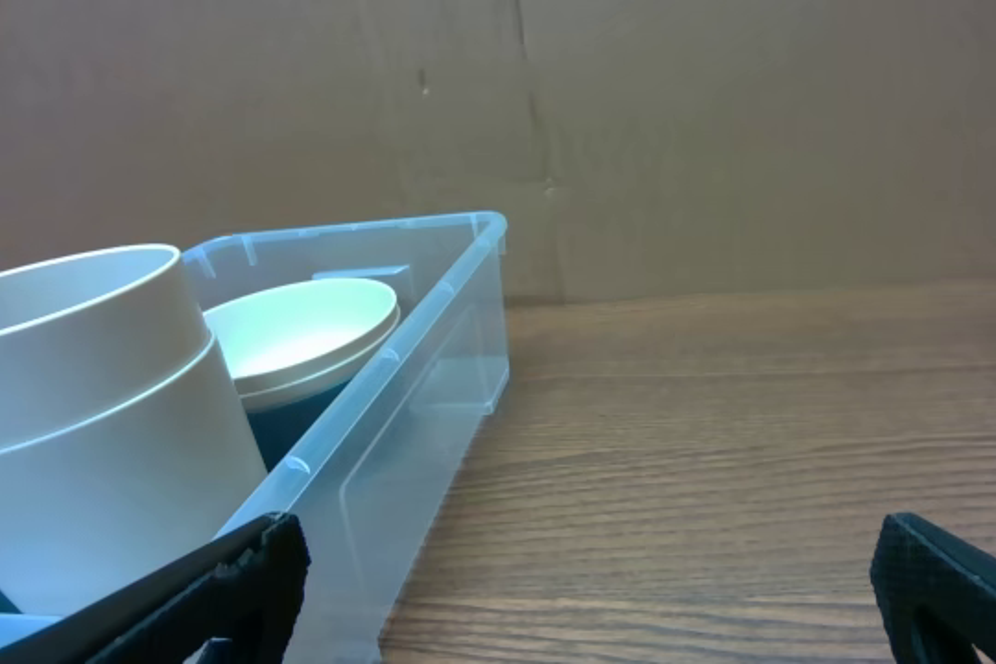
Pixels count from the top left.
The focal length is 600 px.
In which direction and by how much should the end effector translate sideways to align with the cream cups near (107, 425), in cm? -> 13.7 centimetres left
In which direction and by how much should the end effector translate sideways to align with the bowl near (299, 332), in cm? -> 22.2 centimetres left
How far must the end effector move forward until its tips are level with the cream cups near (107, 425), in cm? -> 7.1 centimetres
How far is the bowl near (299, 332) beyond where the jaws currently end, along the gripper axis, in cm? -> 34.9 centimetres
